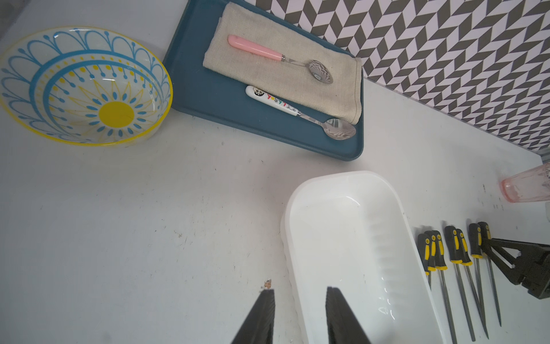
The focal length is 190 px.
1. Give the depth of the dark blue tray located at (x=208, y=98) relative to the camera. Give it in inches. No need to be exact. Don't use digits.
eleven inches
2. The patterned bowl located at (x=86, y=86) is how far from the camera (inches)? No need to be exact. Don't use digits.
nine inches
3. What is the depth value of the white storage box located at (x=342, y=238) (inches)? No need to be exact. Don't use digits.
eleven inches
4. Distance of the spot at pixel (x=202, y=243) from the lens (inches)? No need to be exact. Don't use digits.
nine inches
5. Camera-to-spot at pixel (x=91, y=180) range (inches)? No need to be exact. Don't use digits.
nine inches
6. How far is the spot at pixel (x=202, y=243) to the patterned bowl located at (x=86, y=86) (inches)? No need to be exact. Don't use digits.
nine inches
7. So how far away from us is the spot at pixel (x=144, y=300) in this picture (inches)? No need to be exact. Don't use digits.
eight inches
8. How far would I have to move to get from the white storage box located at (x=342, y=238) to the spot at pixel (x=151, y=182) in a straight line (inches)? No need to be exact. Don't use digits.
eleven inches
